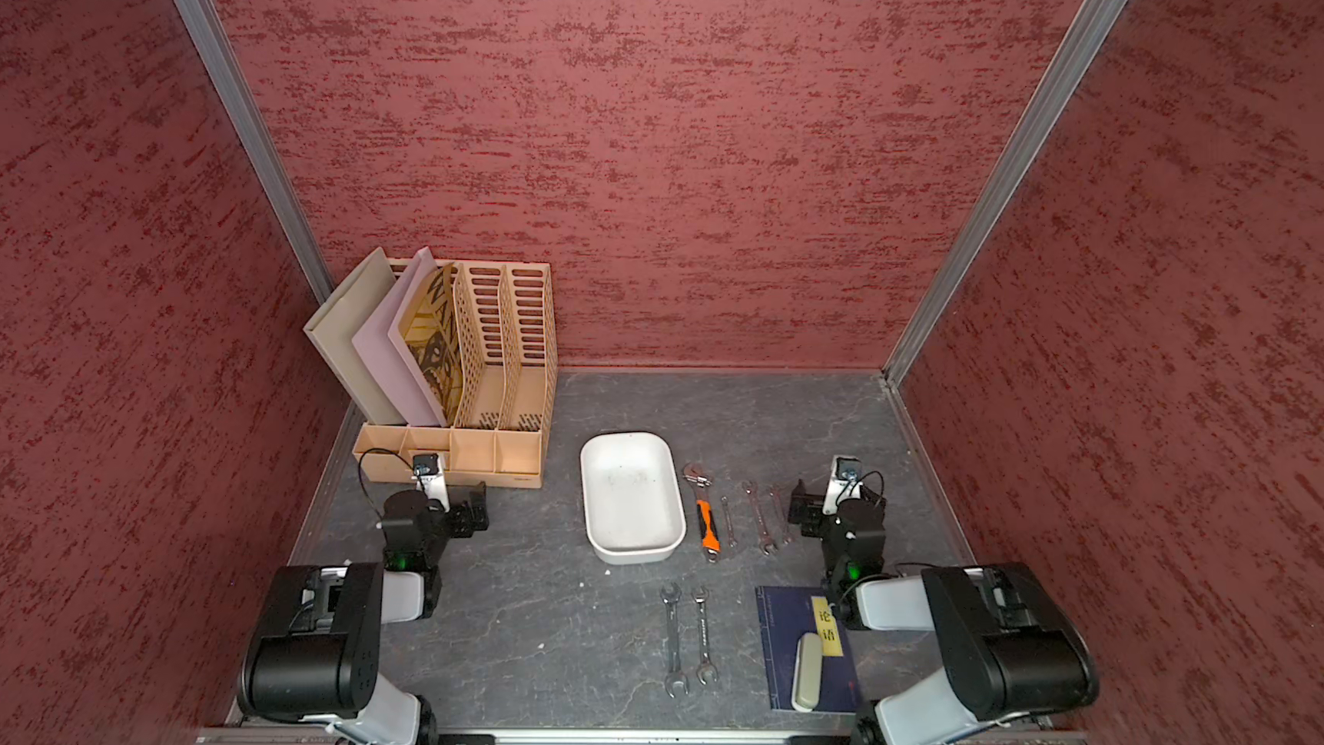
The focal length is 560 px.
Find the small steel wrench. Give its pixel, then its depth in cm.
(748, 490), 103.8 cm
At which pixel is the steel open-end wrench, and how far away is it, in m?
(670, 594), 0.913 m
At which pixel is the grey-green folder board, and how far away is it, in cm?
(333, 331), 89.0 cm
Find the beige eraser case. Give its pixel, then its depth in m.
(807, 693), 0.776 m
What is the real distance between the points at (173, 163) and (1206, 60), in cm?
123.7
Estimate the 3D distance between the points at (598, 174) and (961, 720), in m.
0.87
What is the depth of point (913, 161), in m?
0.91
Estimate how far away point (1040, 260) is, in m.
0.86
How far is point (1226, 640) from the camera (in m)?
0.60
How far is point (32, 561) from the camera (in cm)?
54.6
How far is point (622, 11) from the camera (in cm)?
74.4
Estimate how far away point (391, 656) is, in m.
0.85
